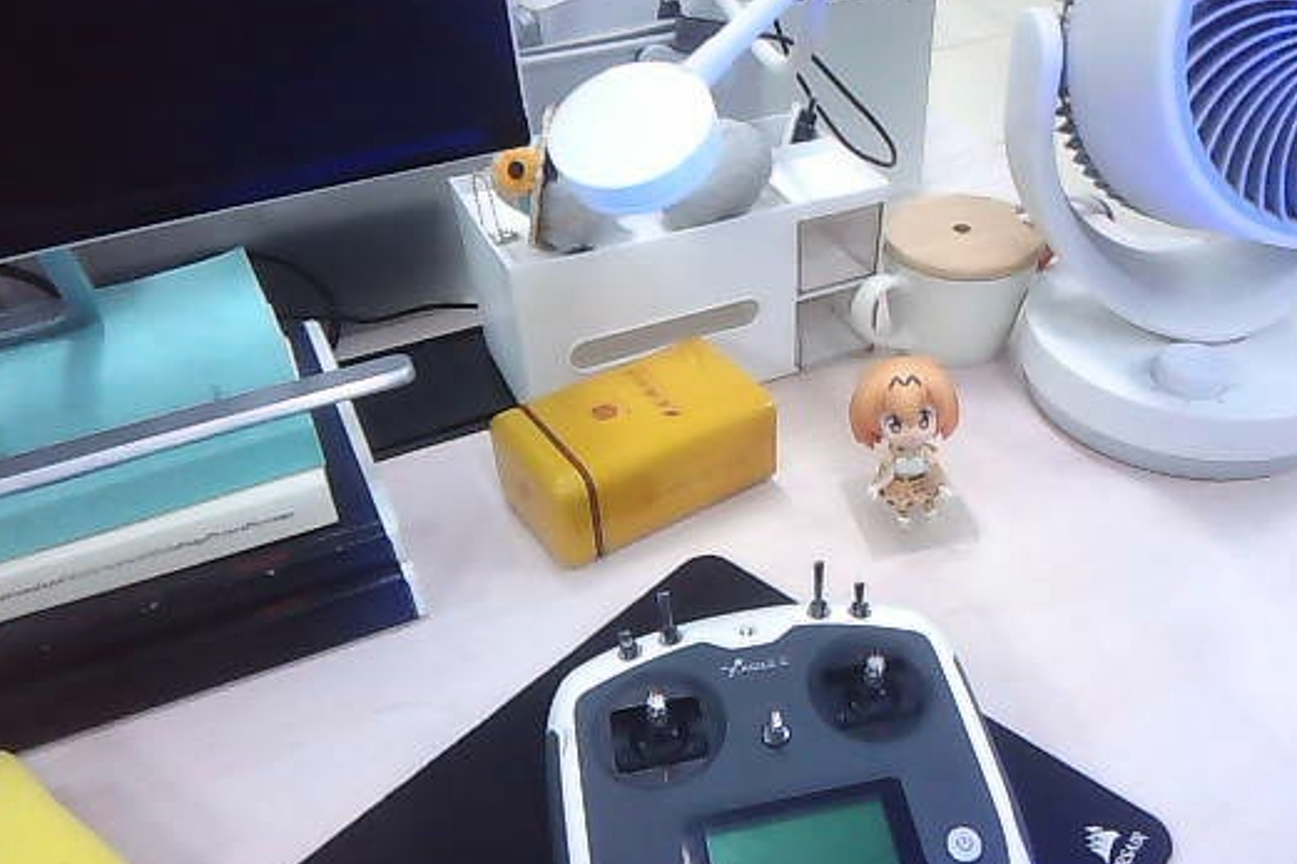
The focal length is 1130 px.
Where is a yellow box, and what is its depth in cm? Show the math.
Location: (641, 444)
Opposite edges: (509, 502), (769, 395)
Size in the image = √((769 − 509)² + (502 − 395)²) = 281 px
Physical size ≈ 15.3 cm
Depth = focal length × physical size ÷ size in the image = 1130 × 15.3 ÷ 281 = 61.5 cm
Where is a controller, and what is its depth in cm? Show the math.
Location: (785, 763)
Opposite edges: (552, 833), (992, 749)
Size in the image = √((992 − 552)² + (833 − 749)²) = 448 px
Physical size ≈ 17.2 cm
Depth = focal length × physical size ÷ size in the image = 1130 × 17.2 ÷ 448 = 43.4 cm
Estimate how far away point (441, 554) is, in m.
0.606
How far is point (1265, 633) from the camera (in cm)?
56.7
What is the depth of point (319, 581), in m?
0.545
